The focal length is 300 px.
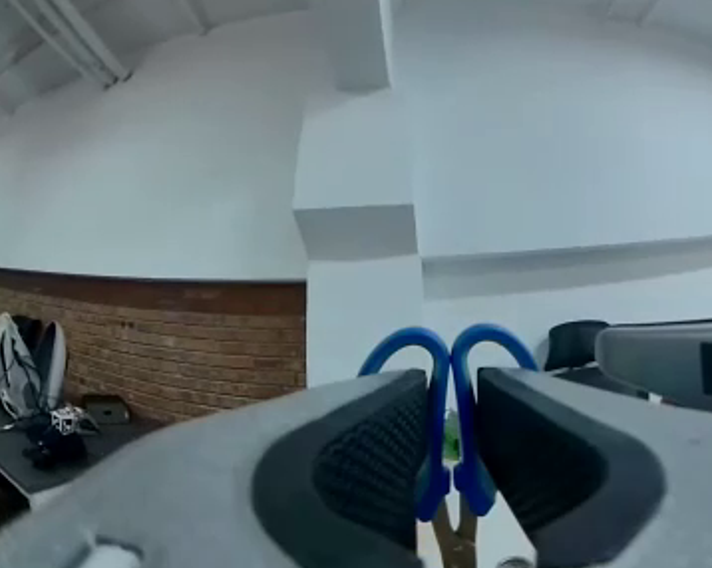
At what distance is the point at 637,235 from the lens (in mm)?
861

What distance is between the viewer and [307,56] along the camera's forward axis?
4.544 ft

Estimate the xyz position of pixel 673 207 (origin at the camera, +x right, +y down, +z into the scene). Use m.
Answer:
(1.393, -0.291, 0.818)

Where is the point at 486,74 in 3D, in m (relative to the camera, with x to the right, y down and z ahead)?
(0.571, -1.005, 1.109)

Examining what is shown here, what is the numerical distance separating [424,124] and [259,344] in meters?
1.182

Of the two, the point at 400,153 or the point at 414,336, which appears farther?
the point at 400,153

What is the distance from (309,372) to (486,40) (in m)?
1.762

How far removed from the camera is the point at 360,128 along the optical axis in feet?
3.270

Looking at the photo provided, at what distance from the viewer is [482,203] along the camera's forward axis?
1034 mm

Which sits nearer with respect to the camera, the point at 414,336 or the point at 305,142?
the point at 414,336

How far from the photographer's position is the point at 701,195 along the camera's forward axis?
774mm

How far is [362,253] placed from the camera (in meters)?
1.081

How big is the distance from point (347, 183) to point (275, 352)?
0.776 meters

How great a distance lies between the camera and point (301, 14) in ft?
4.824

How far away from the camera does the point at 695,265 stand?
0.880 m

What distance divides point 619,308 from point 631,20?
2042 millimetres

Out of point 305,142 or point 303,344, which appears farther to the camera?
point 303,344

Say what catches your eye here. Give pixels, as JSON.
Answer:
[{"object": "blue scissors", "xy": [450, 370]}]
